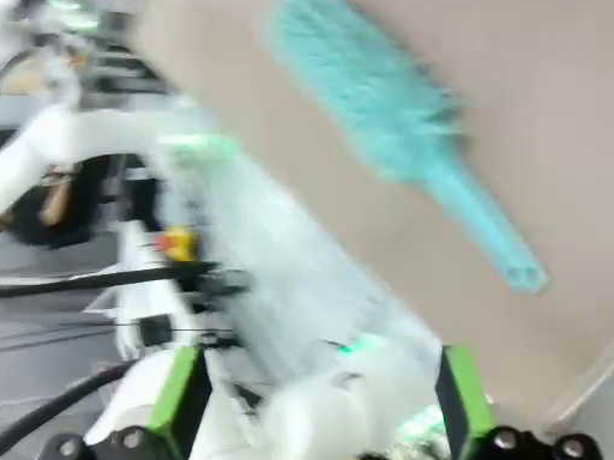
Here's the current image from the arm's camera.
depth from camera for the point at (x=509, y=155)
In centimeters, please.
34.8
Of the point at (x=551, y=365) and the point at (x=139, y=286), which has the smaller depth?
point at (x=551, y=365)
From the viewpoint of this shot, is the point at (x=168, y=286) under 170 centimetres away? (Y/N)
Y.
